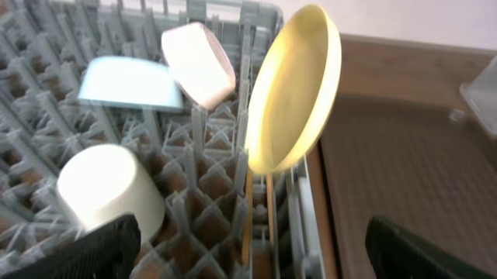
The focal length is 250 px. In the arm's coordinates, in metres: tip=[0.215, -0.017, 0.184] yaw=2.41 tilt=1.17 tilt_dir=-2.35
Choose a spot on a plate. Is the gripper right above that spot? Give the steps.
Plate: at (295, 89)
Going straight down, the gripper lands: below the picture
Error right in the picture ≈ 0.063 m
Error up in the picture ≈ 0.201 m
Picture right, in the arm's axes = (cos(yaw), sin(yaw)) = (cos(2.41), sin(2.41)) = (-0.744, 0.668)
Picture up, in the arm's axes = (-sin(yaw), cos(yaw)) = (-0.668, -0.744)
Move = error right × picture right + error up × picture up = 0.063 × (-0.744, 0.668) + 0.201 × (-0.668, -0.744) = (-0.181, -0.107) m
Goal = tip + move = (0.215, -0.017) + (-0.181, -0.107) = (0.034, -0.124) m
Distance to move = √((-0.181)² + (-0.107)²) = 0.210 m
Lined up (within 0.02 m)? 0.210 ≥ 0.02, so no
